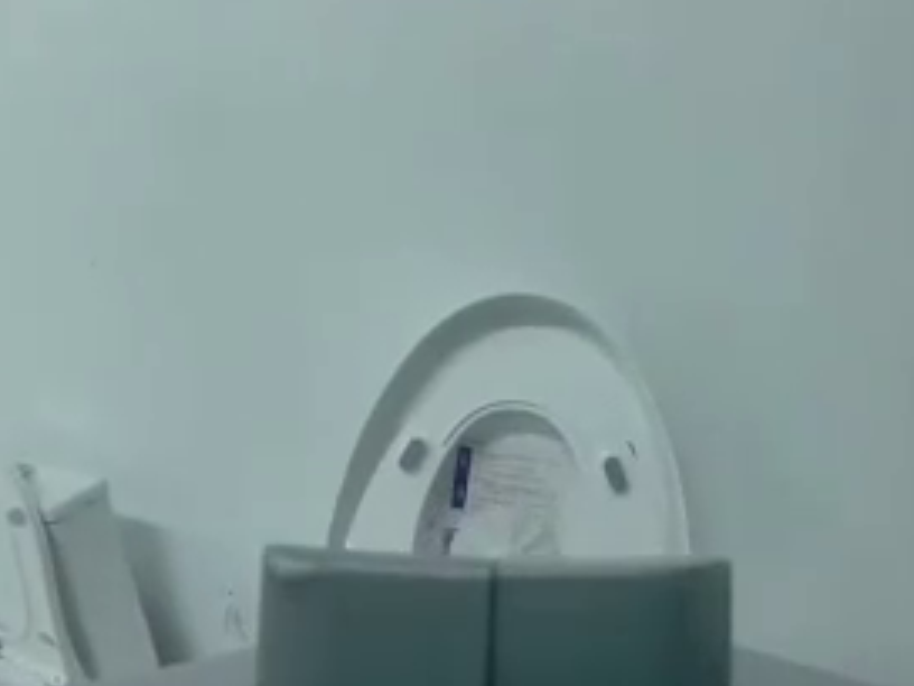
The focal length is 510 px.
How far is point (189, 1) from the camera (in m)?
0.580
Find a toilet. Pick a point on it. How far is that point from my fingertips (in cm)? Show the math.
Where the fingertips would meet: pixel (477, 614), depth: about 10.7 cm
Toilet: pixel (515, 435), depth: about 60.3 cm
Ahead = object depth - fingertip depth = 60.3 - 10.7 = 49.6 cm
Right of the fingertips: about 1.5 cm
Down from the fingertips: about 1.9 cm
Total distance = sqrt(ahead^2 + right^2 + down^2) = sqrt(49.6^2 + 1.5^2 + 1.9^2) = 49.7 cm
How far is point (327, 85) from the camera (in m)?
0.596
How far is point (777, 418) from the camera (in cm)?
64.1
